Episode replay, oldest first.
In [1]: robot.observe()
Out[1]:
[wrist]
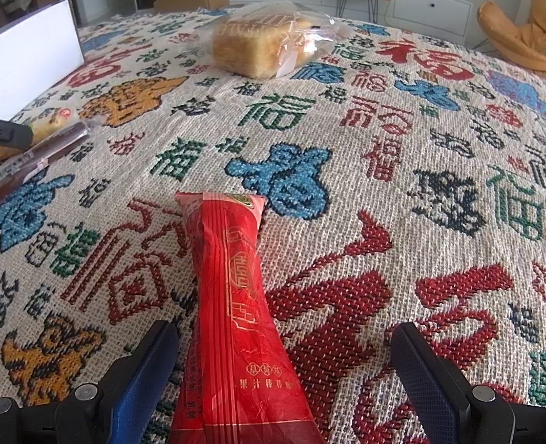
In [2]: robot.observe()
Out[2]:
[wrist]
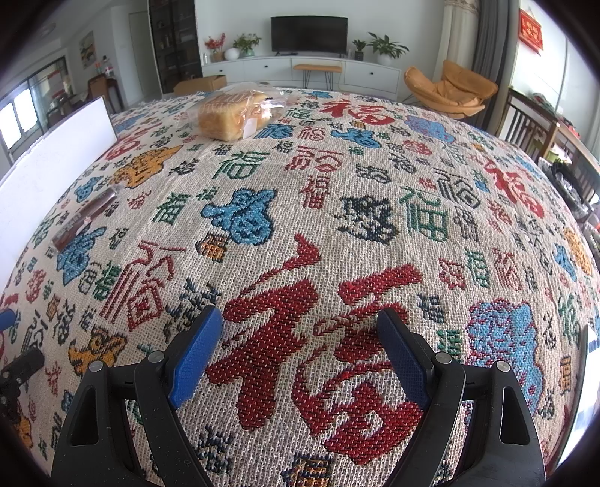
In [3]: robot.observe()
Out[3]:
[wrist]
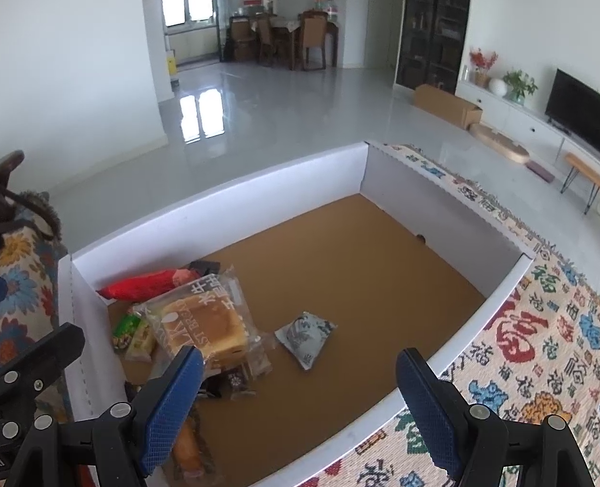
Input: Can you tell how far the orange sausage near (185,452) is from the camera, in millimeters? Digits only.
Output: 210
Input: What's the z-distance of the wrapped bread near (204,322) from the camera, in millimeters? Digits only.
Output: 256
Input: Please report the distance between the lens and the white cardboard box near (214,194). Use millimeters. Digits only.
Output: 365
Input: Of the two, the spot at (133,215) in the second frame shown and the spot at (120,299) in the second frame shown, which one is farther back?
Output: spot at (133,215) in the second frame shown
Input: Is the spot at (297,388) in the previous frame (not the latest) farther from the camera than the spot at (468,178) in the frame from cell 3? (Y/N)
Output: N
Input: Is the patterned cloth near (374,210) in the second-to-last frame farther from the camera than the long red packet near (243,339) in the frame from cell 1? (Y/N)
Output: Y
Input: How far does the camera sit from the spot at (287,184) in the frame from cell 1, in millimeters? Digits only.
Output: 170
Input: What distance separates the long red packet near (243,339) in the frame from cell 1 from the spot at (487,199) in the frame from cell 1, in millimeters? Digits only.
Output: 159
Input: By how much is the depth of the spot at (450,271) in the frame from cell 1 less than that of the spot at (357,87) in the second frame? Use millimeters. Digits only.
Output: 1868
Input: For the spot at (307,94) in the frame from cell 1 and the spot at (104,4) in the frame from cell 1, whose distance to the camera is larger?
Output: spot at (104,4) in the frame from cell 1
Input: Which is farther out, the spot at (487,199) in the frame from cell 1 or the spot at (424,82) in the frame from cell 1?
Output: spot at (424,82) in the frame from cell 1
